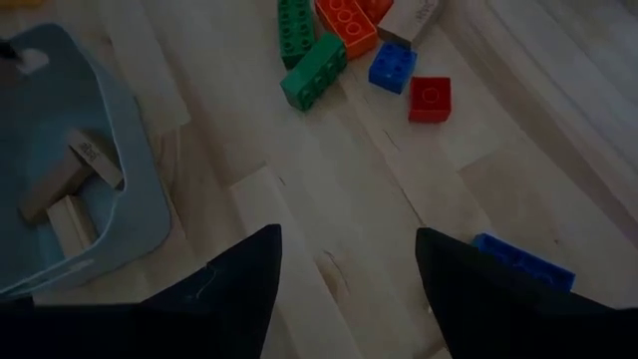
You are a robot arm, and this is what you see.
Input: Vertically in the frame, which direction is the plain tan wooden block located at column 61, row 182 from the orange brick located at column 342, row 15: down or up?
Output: down
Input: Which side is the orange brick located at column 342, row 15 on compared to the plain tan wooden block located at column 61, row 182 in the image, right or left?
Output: right
